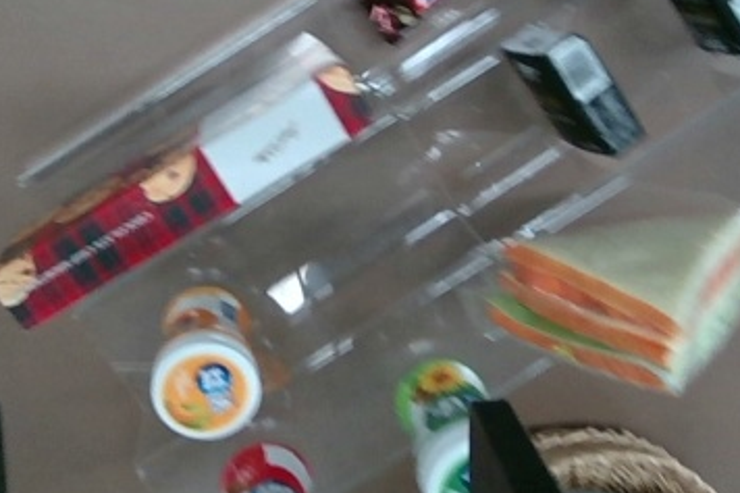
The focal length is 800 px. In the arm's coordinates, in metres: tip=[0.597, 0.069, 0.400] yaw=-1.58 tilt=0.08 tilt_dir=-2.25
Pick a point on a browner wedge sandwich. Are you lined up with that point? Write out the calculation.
Browner wedge sandwich: at (630, 292)
Going straight down, the gripper lands at: (243, 135)
Gap right in the picture ~ 0.166 m
Gap up in the picture ~ -0.052 m
Picture right, in the arm's axes = (cos(yaw), sin(yaw)) = (cos(-1.58), sin(-1.58)) = (-0.009, -1.000)
Picture up, in the arm's axes = (-sin(yaw), cos(yaw)) = (1.000, -0.009)
Move = gap right * picture right + gap up * picture up = 0.166 * (-0.009, -1.000) + (-0.052) * (1.000, -0.009) = (-0.053, -0.166) m
Goal = tip + move = (0.597, 0.069) + (-0.053, -0.166) = (0.544, -0.097) m
Distance to move = sqrt((-0.053)**2 + (-0.166)**2) = 0.174 m
Lined up (within 0.02 m)? 0.174 >= 0.02, so no
